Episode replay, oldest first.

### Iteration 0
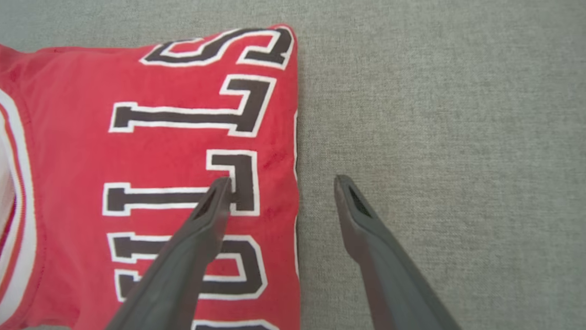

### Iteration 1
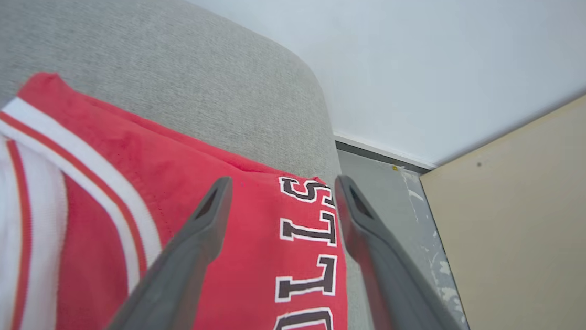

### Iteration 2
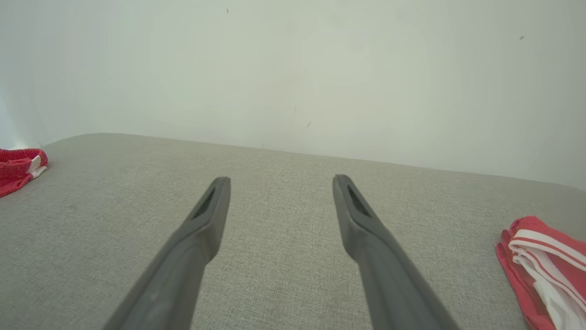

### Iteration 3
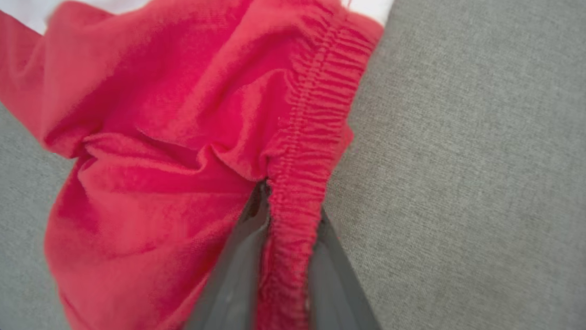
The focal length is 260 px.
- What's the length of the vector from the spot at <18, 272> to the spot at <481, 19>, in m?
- Somewhere around 0.305 m.
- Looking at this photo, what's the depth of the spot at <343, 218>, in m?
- It's about 0.124 m away.
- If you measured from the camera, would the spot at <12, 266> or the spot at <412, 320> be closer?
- The spot at <412, 320>, it seems.
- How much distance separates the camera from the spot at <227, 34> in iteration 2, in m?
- Roughly 0.580 m.
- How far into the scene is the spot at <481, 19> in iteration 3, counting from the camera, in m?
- 0.139 m.
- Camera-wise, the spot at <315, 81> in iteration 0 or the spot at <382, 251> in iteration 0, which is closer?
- It's the spot at <382, 251> in iteration 0.
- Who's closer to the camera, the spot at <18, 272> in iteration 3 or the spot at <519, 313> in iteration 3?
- That's the spot at <519, 313> in iteration 3.
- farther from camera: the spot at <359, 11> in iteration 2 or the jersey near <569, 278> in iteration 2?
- The spot at <359, 11> in iteration 2.
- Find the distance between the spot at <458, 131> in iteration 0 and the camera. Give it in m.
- It's about 0.124 m away.
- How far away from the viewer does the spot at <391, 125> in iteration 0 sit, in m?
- 0.131 m from the camera.
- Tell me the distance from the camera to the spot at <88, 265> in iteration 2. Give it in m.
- 0.234 m or so.
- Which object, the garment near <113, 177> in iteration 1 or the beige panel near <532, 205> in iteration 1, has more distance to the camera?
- I think the beige panel.
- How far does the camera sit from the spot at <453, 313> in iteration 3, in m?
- It's about 0.113 m away.
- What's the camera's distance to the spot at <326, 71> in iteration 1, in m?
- It's about 0.557 m away.
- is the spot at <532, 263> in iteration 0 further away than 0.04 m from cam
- yes
